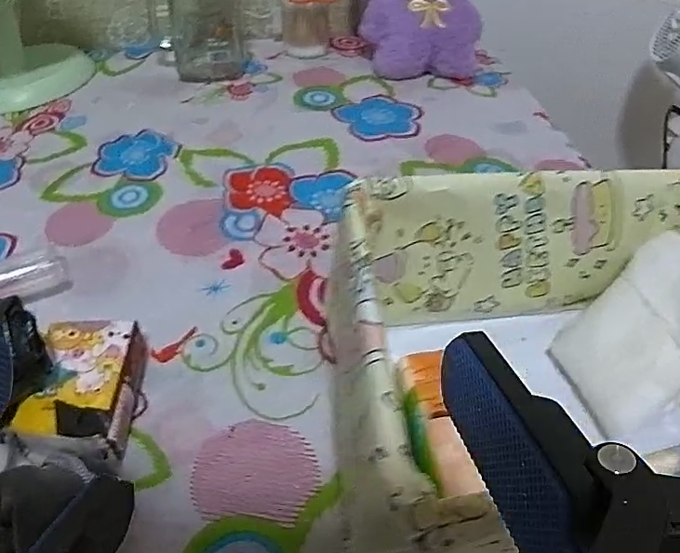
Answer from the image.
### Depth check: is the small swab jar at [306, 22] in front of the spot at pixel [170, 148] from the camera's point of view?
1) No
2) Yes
1

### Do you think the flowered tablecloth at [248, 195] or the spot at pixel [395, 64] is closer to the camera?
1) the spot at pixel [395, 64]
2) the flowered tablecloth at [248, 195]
2

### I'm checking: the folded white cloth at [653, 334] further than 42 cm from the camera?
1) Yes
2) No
2

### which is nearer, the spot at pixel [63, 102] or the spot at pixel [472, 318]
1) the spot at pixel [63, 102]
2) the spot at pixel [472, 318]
2

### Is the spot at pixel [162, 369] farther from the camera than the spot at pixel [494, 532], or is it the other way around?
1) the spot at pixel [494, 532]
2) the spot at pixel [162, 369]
2

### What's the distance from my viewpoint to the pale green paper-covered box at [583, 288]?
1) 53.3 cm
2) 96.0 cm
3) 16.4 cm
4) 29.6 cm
4

